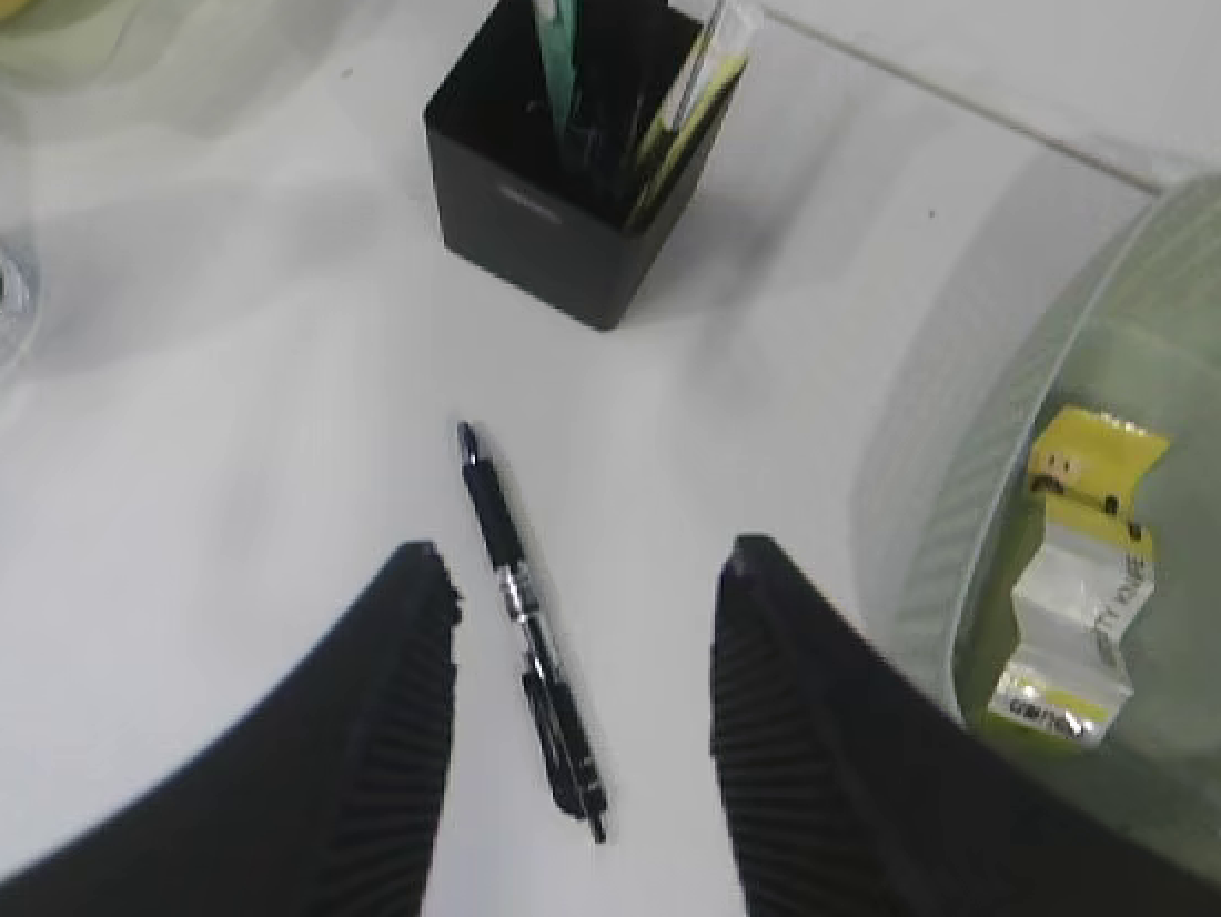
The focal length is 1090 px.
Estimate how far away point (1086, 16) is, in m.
0.454
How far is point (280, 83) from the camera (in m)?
0.428
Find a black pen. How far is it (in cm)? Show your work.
Position in the image: (576, 784)
Endpoints: (459, 425), (591, 831)
Size in the image = √((591 - 459)² + (831 - 425)²) = 427 px
True size ≈ 14.0 cm
Depth = focal length × true size / size in the image = 1090 × 14.0 / 427 = 35.7 cm
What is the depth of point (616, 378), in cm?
40.0
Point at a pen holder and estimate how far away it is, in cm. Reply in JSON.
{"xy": [511, 207], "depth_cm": 33.4}
